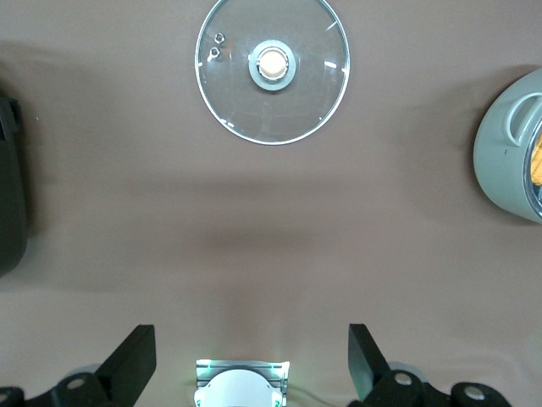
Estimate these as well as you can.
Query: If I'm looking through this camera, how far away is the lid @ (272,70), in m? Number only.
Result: 0.50
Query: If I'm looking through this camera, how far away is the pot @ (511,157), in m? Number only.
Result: 0.45
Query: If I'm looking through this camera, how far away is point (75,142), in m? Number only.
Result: 0.52
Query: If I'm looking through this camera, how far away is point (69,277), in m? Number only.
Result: 0.59
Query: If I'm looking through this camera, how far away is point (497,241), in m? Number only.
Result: 0.61
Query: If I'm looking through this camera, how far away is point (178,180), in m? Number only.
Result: 0.55
